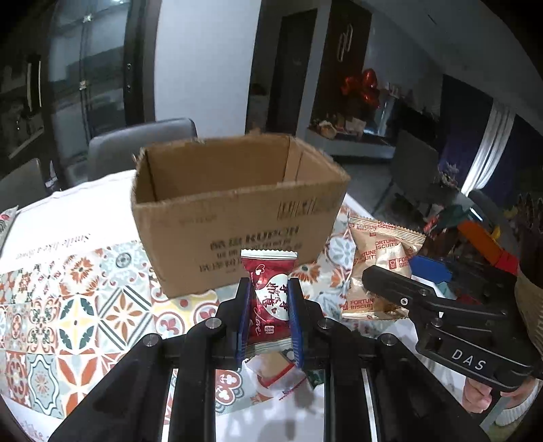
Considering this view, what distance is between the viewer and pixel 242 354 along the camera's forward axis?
7.5 centimetres

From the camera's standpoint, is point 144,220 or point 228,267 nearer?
point 144,220

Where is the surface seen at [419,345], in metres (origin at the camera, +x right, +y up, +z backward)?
(0.077, -0.059, -0.074)

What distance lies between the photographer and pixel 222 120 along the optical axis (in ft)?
3.97

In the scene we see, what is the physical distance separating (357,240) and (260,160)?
22.7 cm

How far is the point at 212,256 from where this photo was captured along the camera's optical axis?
220mm

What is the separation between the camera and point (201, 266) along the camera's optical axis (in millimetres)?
223

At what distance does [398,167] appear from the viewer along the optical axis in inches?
50.86

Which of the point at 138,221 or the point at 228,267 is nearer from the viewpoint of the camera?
the point at 138,221

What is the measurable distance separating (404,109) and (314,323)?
12.991 feet

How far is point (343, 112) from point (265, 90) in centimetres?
152.3

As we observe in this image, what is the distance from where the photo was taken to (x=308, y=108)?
2265mm

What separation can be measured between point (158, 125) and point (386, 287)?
675 mm

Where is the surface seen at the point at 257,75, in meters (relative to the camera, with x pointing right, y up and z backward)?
(-0.204, 2.725, -2.910)

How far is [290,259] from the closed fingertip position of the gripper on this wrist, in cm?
2.2

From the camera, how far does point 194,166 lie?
0.938 feet

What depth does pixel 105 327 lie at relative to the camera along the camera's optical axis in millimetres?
193

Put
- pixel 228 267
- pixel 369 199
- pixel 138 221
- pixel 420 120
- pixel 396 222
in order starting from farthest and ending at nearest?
pixel 420 120 → pixel 369 199 → pixel 396 222 → pixel 228 267 → pixel 138 221

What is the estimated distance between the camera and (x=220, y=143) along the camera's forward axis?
0.28 metres

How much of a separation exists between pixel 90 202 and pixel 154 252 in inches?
15.30

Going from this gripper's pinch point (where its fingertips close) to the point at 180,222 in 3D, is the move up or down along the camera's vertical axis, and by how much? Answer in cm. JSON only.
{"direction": "up", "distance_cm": 4.2}

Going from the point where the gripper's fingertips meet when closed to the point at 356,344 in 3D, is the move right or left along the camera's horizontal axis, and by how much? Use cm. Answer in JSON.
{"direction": "right", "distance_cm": 3.3}

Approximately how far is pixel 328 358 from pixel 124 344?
0.26 m

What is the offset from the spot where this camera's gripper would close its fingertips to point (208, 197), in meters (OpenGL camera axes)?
(-0.050, 0.063, -0.036)

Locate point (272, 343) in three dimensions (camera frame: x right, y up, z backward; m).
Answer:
(0.002, -0.061, -0.102)

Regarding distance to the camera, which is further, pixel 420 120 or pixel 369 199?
pixel 420 120

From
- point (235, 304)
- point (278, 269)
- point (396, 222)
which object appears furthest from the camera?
point (396, 222)
